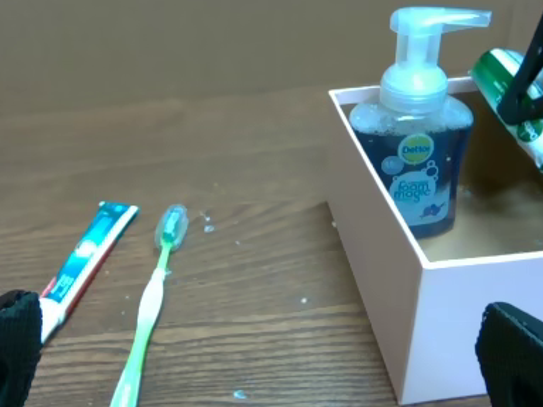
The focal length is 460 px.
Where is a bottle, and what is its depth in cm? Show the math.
Pixel: (414, 125)
Edge pixels: (353, 108), (469, 128)
Size in the image = sqrt((469 - 353)**2 + (128 - 108)**2) = 118 px
True size ~ 7.8 cm
Depth = focal length * true size / size in the image = 460 * 7.8 / 118 = 30.4 cm
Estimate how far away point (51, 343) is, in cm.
29.1
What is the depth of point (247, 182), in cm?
43.5
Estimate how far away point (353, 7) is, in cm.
57.2
